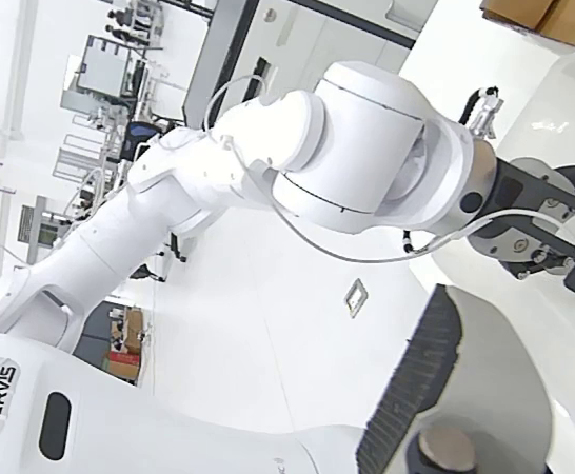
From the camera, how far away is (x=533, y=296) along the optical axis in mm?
530

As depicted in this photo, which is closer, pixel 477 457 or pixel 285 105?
pixel 477 457

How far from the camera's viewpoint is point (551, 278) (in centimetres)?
52.0

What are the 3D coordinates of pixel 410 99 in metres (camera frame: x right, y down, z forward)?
(0.072, -0.084, 0.345)

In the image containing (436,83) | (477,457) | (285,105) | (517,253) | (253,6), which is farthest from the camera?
(253,6)

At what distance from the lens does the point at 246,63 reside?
39.47 inches

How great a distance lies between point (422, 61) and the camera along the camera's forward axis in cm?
84.0

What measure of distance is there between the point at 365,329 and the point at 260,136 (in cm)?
172.1

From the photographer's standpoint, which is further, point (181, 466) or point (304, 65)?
point (304, 65)

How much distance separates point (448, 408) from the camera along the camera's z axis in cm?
8.2

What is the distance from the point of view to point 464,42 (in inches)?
29.68

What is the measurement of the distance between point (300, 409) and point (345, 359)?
0.399m

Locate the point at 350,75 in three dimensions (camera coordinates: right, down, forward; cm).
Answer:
(3.5, -10.0, 34.2)

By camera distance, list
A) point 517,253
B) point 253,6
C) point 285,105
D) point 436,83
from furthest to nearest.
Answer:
point 253,6
point 436,83
point 517,253
point 285,105

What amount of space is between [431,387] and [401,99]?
0.280m

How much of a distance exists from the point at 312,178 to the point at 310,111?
43 mm

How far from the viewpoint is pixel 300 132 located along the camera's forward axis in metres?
0.342

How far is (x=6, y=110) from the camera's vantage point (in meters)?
5.219

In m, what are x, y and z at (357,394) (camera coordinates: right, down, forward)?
(0.253, 0.603, 1.962)

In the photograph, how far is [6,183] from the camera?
545.0 cm

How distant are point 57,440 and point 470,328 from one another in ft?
1.312

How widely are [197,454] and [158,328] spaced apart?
4016 millimetres

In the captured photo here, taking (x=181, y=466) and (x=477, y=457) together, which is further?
(x=181, y=466)
